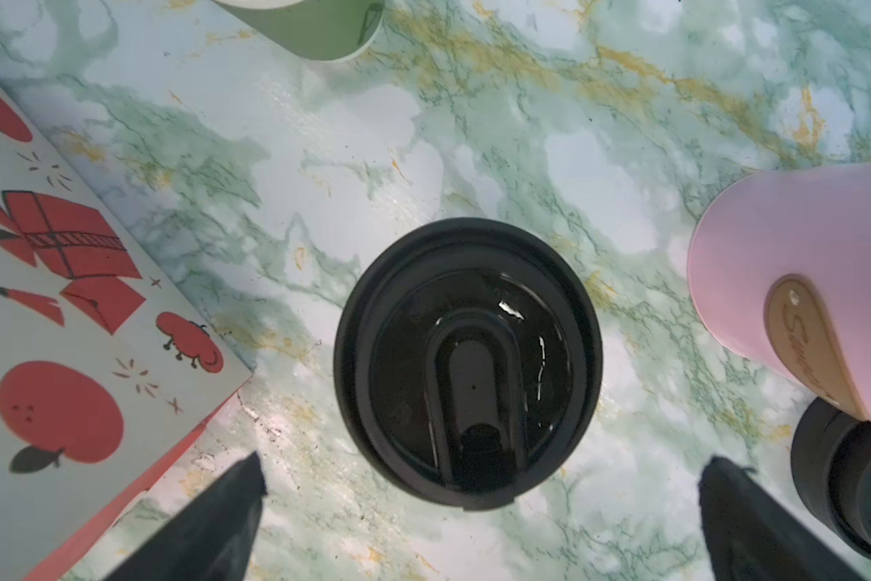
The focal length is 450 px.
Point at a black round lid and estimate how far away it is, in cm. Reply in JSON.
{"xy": [467, 340], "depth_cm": 13.6}
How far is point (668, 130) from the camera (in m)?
0.267
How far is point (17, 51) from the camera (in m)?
0.242
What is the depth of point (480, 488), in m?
0.132
